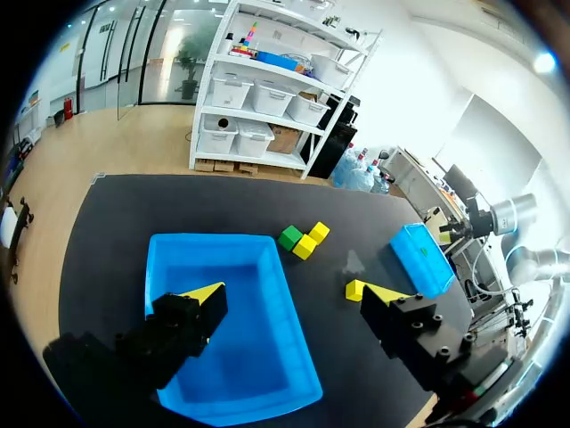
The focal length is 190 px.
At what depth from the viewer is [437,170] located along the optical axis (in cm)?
258.2

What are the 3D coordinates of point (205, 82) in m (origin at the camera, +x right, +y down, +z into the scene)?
(-0.597, -0.914, 0.919)

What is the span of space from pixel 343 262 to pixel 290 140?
1.551 metres

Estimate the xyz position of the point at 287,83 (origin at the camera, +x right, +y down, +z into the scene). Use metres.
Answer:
(-0.061, -1.288, 1.467)

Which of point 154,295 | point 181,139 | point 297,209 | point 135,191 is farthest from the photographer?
point 181,139

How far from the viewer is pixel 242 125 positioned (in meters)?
1.410

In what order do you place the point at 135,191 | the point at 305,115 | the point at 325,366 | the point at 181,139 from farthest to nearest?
the point at 181,139 > the point at 305,115 > the point at 135,191 > the point at 325,366

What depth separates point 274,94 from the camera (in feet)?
3.854

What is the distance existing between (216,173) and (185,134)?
2.550 ft

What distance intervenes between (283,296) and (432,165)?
3.706 metres

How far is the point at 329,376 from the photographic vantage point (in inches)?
8.23

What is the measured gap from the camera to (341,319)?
289 millimetres

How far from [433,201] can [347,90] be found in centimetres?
234.0

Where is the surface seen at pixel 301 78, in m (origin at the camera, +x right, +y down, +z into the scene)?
(0.058, -1.035, 1.111)

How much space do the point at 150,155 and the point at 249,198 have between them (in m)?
1.589

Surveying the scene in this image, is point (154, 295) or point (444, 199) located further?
point (444, 199)

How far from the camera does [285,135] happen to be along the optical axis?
1628 mm

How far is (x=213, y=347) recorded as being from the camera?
187 millimetres

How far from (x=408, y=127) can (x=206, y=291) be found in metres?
3.317

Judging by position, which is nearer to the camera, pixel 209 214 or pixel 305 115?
pixel 209 214

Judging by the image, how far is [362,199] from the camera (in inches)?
23.94

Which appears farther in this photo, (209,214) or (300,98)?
(300,98)

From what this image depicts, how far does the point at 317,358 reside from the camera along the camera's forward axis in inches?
8.96
